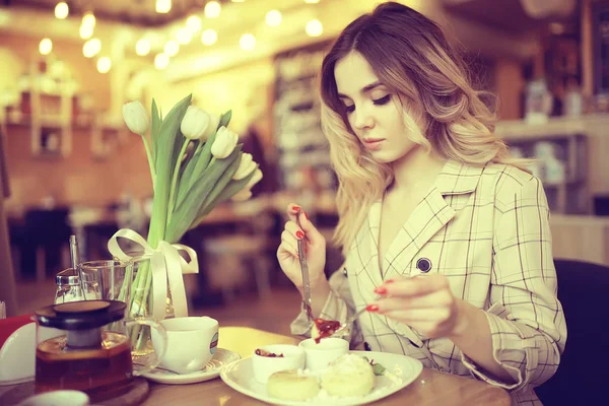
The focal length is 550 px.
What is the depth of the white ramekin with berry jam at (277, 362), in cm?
98.2
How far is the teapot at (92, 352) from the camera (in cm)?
90.4
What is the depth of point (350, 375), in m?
0.919
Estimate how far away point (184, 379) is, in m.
1.030
